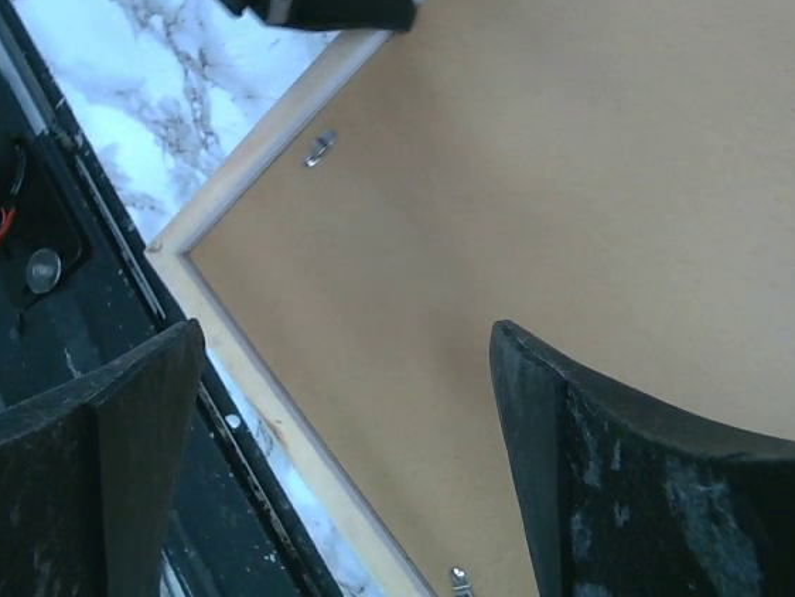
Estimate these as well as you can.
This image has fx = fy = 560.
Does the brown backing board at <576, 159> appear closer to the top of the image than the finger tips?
Yes

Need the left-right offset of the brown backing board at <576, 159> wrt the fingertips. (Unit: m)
Right: 0.098 m

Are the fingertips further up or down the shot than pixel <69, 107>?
Down

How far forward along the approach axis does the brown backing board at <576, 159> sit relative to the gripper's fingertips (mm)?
Roughly 107 mm

